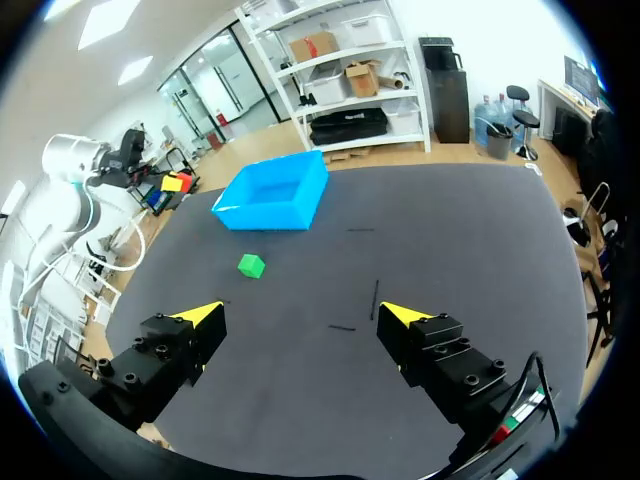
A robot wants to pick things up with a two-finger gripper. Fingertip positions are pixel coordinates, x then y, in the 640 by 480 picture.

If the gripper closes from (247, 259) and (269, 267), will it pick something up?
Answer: Yes

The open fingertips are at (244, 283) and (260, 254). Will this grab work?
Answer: Yes

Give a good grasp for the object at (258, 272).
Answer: [[239, 274], [269, 260]]

